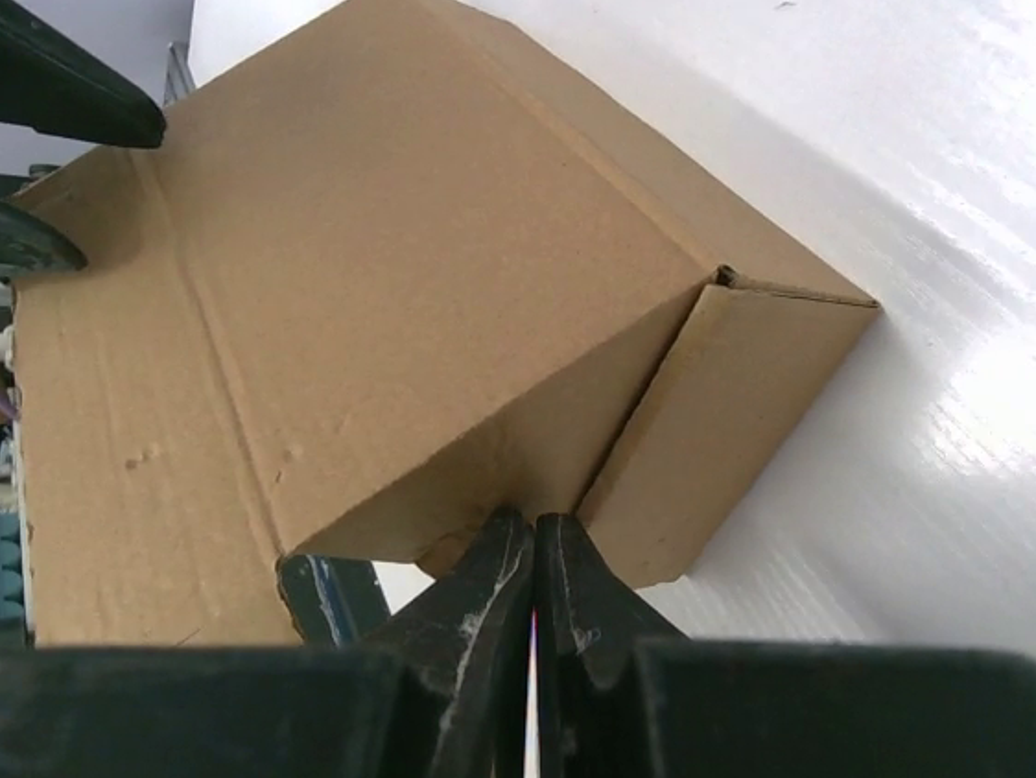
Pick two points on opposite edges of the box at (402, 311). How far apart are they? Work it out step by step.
True size ≈ 19.5 cm
Opposite edges: (16, 344), (839, 275)
Apparent size = √((839 - 16)² + (344 - 275)²) = 826 px
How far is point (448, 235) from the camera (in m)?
0.147
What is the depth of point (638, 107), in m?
0.208
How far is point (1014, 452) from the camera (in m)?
0.135
